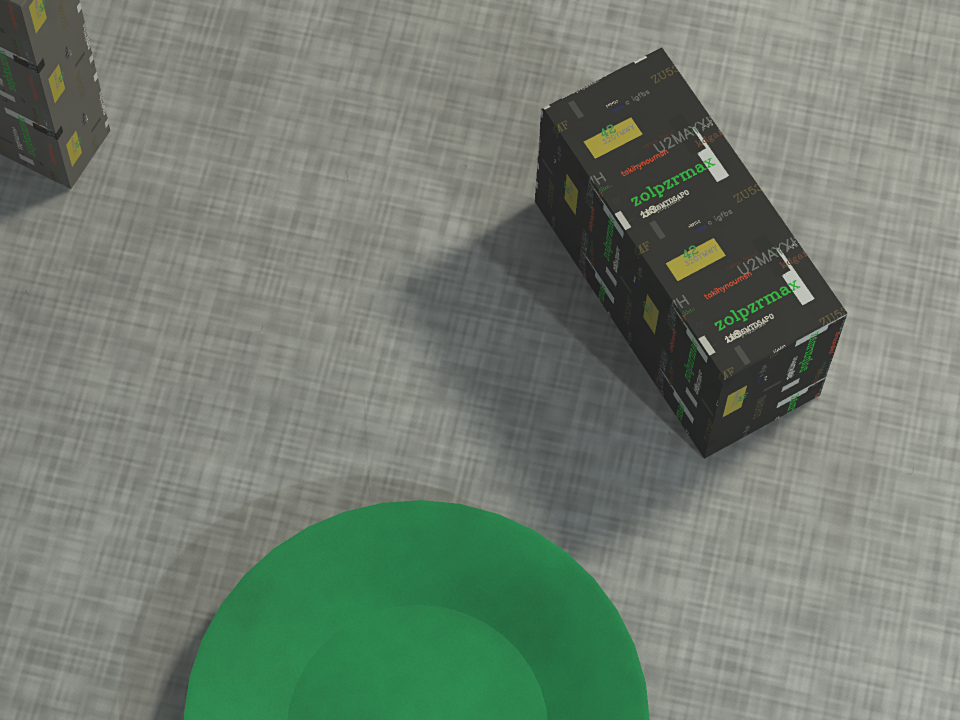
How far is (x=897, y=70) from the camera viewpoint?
133.7cm

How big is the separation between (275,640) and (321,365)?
0.141 metres

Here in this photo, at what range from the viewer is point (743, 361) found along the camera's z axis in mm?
1168

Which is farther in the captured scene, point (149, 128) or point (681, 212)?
point (149, 128)

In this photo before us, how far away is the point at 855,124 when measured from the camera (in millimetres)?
1325

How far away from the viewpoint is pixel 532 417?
1259 millimetres

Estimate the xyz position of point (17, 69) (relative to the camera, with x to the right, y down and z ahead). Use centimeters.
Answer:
(-20.9, -13.1, 120.8)

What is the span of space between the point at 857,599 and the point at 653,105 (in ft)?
0.804

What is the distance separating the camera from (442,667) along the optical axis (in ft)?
3.955

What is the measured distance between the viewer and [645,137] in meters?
1.212

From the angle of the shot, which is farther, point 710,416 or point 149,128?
point 149,128

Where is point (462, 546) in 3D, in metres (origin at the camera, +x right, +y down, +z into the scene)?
(-0.008, 0.085, 1.217)

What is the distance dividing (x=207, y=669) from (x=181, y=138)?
0.280 metres

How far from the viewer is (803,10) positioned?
1.351m

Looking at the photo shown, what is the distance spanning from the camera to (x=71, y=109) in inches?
49.44

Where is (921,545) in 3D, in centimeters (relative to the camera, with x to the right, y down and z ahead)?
(20.4, 8.6, 123.6)

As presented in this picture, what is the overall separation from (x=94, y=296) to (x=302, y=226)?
0.106 meters

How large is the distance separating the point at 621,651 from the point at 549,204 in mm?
226

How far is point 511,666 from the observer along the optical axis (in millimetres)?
1206

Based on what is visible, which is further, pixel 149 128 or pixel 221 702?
pixel 149 128

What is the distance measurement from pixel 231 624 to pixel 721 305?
0.261 m
